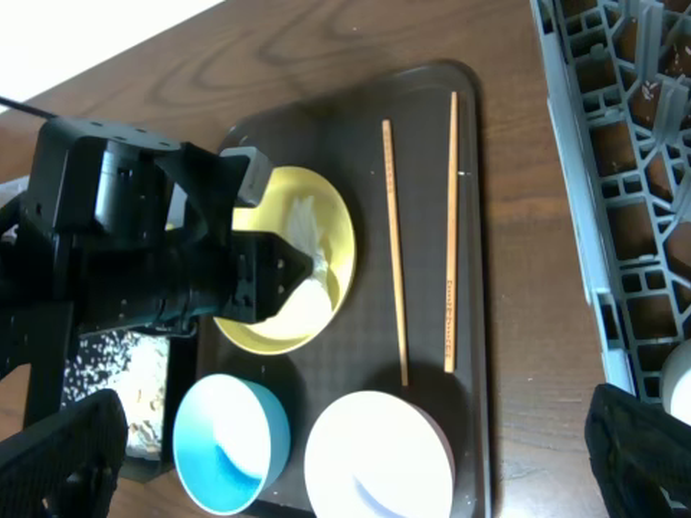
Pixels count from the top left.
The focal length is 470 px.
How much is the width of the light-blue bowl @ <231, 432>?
Roughly 116 millimetres.
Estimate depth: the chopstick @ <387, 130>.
433 millimetres from the camera.
